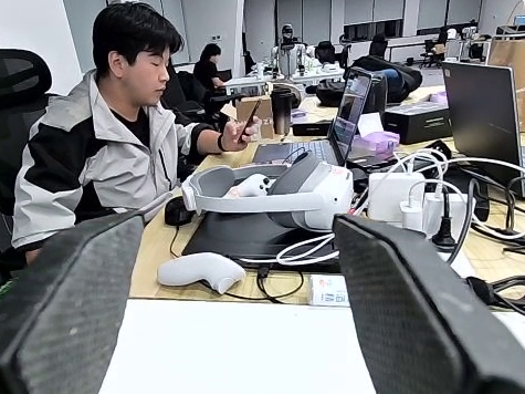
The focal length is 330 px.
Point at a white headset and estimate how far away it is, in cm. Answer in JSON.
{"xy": [311, 192], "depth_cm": 49.7}
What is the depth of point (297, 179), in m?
0.507
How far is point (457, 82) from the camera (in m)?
0.791
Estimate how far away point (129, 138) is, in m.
0.899
